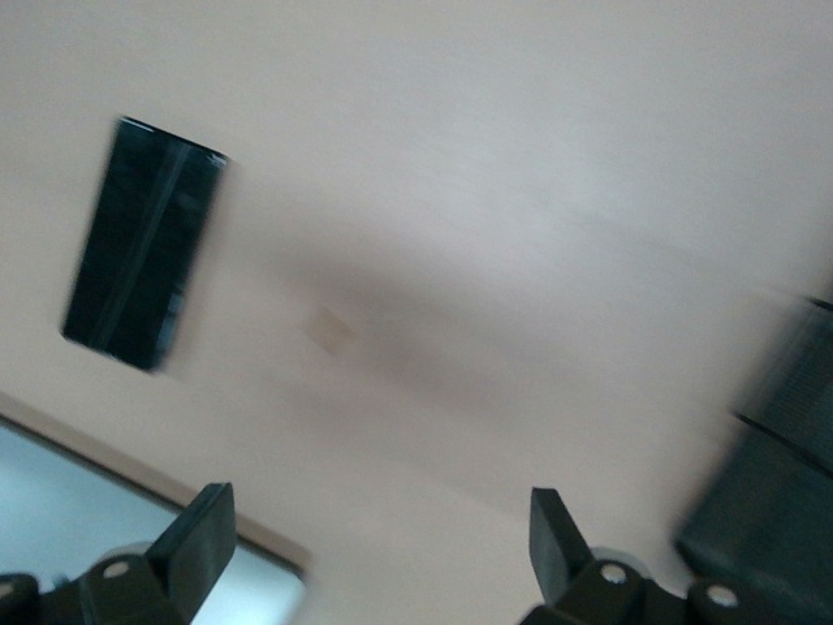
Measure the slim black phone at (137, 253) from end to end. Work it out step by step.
Real span ≈ 15.9 cm
Edges: (106, 353), (174, 136)
Span in the image = √((174 − 106)² + (353 − 136)²) = 227 px
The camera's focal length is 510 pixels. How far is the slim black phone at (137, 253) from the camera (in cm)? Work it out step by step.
Depth = focal length × real span ÷ span in the image = 510 × 15.9 ÷ 227 = 35.7 cm
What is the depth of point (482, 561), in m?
0.374
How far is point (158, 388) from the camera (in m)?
0.360
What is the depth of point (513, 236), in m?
0.329
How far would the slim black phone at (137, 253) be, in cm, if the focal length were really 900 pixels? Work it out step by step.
Depth = focal length × real span ÷ span in the image = 900 × 15.9 ÷ 227 = 63.0 cm
